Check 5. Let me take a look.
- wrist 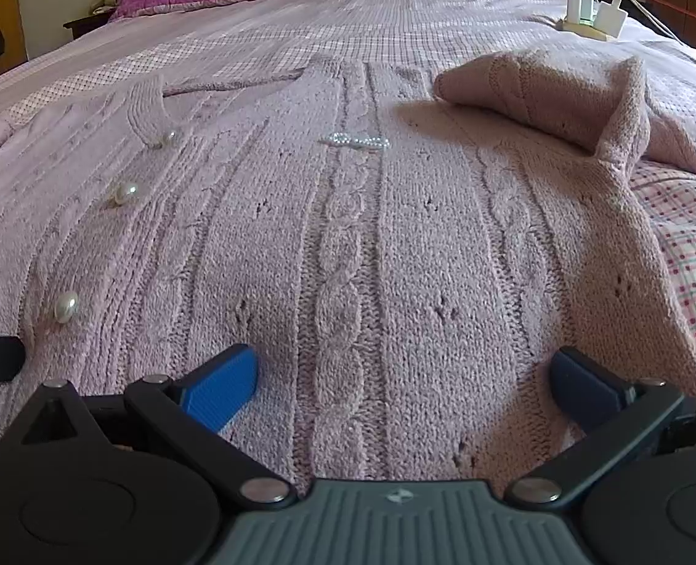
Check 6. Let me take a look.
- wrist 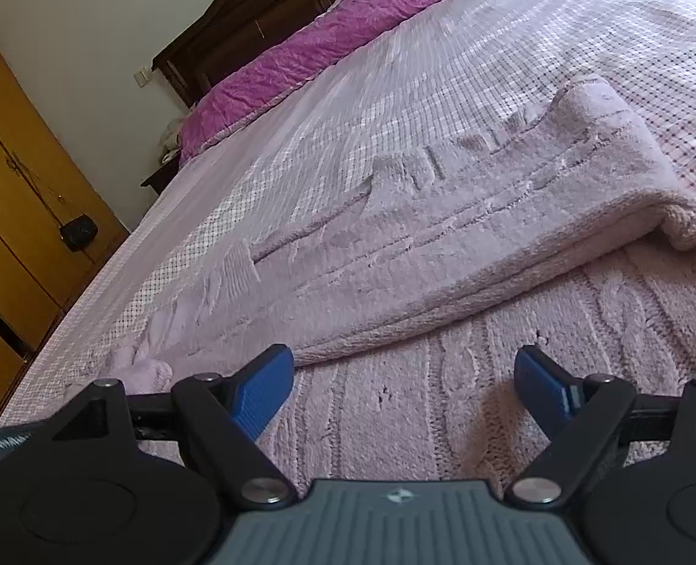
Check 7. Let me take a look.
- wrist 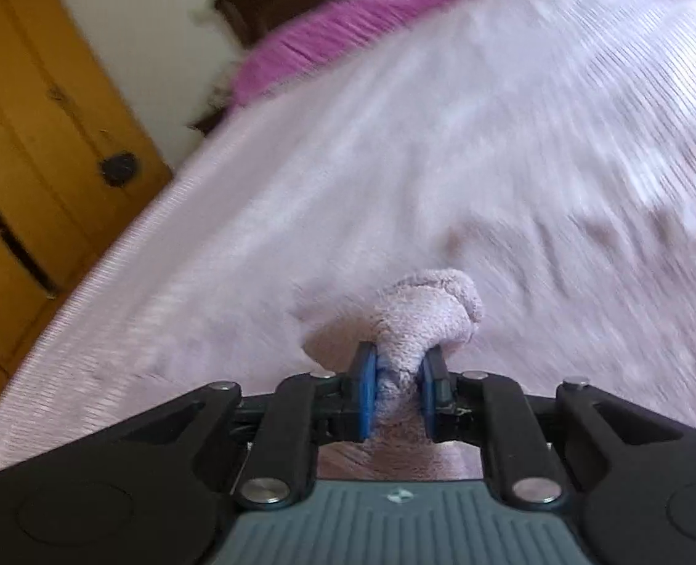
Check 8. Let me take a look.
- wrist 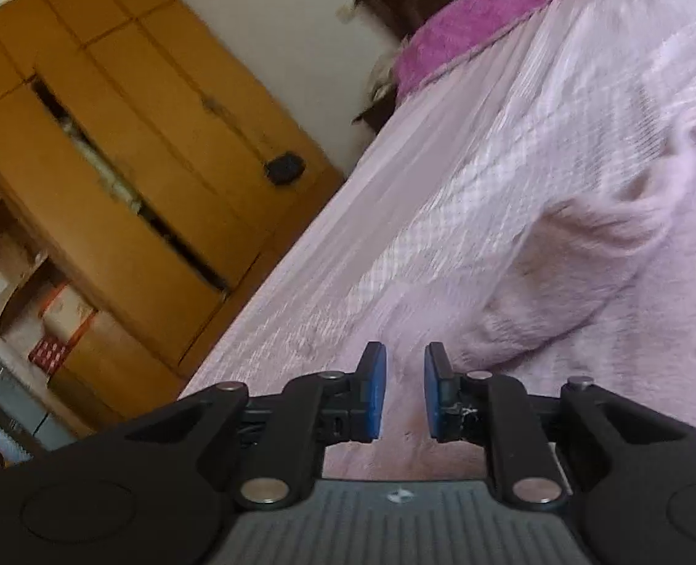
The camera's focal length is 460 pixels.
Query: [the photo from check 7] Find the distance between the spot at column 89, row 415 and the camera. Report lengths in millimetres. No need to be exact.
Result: 424 mm.
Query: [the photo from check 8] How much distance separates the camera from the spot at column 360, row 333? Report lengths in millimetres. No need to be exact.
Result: 448 mm.
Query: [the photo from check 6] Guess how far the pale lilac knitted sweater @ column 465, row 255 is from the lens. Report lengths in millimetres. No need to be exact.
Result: 228 mm.
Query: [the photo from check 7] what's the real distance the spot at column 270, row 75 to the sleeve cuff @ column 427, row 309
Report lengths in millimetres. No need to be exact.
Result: 1546 mm.
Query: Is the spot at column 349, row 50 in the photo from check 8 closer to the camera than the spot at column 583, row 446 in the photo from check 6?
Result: No.
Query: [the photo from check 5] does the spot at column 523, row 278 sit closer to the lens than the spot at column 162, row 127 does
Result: Yes.
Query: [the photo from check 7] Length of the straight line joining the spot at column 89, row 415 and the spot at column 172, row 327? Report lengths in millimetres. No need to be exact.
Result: 140 mm.
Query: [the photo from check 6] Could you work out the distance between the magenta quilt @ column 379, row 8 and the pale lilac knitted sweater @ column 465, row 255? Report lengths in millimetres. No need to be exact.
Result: 1491 mm.
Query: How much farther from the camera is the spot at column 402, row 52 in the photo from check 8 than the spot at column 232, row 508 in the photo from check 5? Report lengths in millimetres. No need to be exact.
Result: 1546 mm.
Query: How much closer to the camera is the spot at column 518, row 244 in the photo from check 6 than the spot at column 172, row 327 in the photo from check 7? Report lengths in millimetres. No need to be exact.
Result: 261 mm.
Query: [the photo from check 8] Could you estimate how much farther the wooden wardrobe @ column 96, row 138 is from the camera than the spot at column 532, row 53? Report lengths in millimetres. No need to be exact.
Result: 1194 mm.
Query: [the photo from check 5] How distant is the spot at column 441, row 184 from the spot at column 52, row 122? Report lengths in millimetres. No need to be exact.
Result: 363 mm.
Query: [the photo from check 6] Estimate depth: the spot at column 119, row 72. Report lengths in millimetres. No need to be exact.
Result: 2176 mm.
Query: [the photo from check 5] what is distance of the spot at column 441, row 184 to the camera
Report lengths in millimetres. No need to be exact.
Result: 201 mm.
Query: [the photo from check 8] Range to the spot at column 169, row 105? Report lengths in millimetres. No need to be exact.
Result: 2281 mm.
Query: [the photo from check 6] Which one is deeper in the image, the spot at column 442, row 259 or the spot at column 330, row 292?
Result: The spot at column 330, row 292.
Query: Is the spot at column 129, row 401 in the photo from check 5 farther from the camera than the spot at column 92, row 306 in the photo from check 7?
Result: No.
